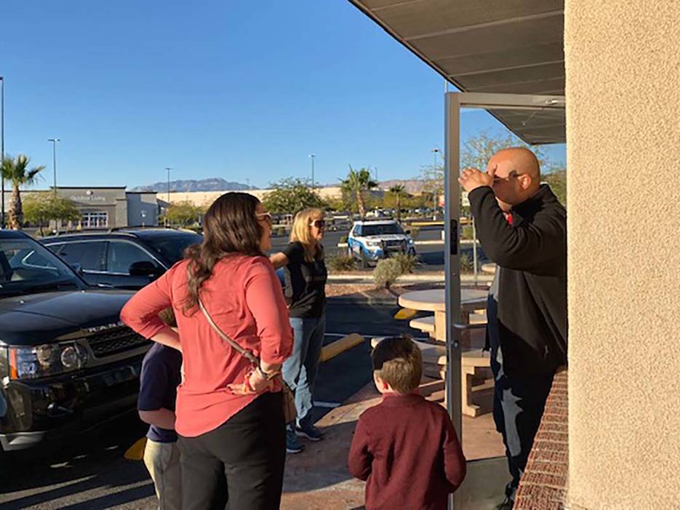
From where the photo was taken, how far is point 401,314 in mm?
11119

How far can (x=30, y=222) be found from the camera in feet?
194

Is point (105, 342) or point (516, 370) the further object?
point (105, 342)

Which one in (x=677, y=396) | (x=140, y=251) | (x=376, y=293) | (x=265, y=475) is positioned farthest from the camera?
(x=376, y=293)

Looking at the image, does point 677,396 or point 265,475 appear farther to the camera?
point 265,475

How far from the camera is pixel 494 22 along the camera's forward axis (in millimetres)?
3247

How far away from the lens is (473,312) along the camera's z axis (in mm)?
6219

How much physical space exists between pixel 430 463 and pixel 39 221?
6168 cm

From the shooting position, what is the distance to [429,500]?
2.38 meters

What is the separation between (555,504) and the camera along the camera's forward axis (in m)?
1.52

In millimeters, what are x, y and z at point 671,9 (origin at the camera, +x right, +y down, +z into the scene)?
(772, -571, 1385)

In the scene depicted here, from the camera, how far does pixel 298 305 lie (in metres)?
4.55

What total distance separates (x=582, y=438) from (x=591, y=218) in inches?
21.6

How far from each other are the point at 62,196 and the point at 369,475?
242 feet

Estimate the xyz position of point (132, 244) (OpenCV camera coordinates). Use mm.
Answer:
(-2885, -141, 8219)

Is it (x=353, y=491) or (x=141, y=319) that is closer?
(x=141, y=319)

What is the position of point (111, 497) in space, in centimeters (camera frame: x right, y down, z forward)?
(-156, 166, 404)

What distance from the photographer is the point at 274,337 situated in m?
2.32

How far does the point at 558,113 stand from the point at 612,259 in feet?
6.82

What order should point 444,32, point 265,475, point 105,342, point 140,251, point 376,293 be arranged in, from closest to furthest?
point 265,475 → point 444,32 → point 105,342 → point 140,251 → point 376,293

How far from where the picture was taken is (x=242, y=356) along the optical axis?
2368 mm

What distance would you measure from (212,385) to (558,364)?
150 cm

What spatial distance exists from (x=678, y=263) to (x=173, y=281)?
1876mm
